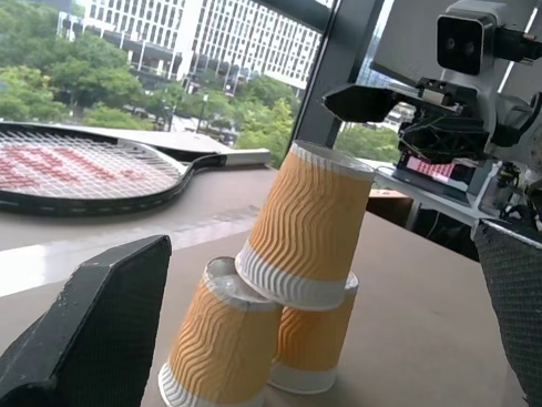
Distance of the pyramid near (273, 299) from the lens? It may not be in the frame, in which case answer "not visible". About 25.4 centimeters.
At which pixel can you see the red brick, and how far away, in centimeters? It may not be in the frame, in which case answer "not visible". not visible
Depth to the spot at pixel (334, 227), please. About 24.9 centimeters.
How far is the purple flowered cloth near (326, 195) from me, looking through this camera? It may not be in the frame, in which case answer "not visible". not visible
